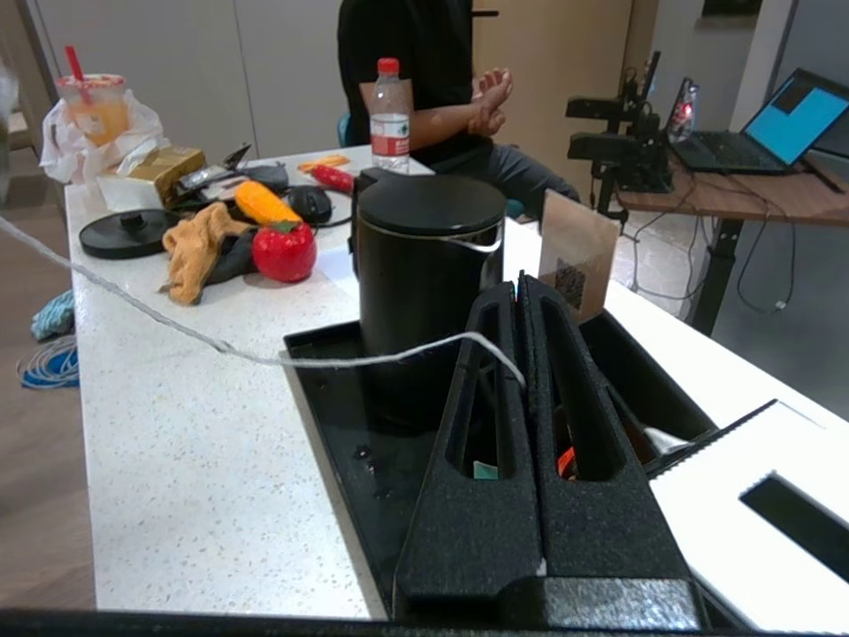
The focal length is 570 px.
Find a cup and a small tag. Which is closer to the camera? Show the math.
Cup: pixel (93, 94), depth ≈ 83.1 cm
Small tag: pixel (580, 233), depth ≈ 52.7 cm
Depths: 52.7 < 83.1
Answer: small tag
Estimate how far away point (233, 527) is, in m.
0.42
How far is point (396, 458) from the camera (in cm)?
46.2
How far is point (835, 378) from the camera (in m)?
1.50
